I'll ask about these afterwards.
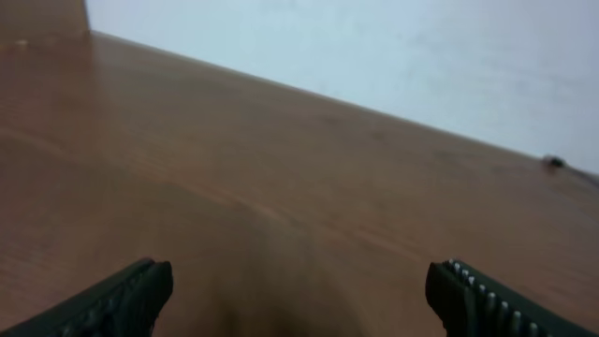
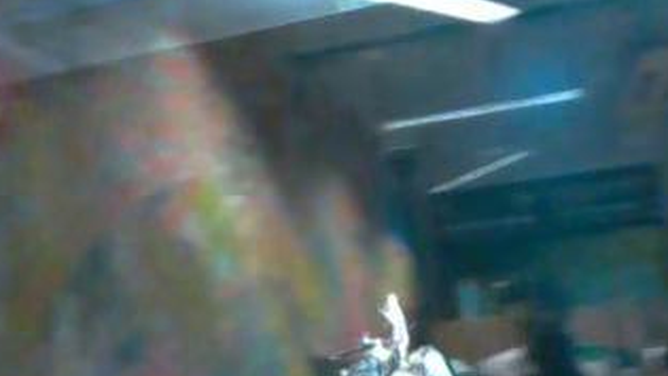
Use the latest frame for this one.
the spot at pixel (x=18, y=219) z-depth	63.9 inches
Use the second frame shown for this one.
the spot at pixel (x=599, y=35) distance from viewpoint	109.3 inches
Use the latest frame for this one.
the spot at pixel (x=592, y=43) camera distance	110.3 inches
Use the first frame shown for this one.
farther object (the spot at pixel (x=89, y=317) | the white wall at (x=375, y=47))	the white wall at (x=375, y=47)
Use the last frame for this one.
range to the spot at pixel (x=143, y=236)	76.8 inches
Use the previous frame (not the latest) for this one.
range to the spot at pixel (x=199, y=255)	10.2 inches
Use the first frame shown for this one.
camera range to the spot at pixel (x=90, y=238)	9.8 inches
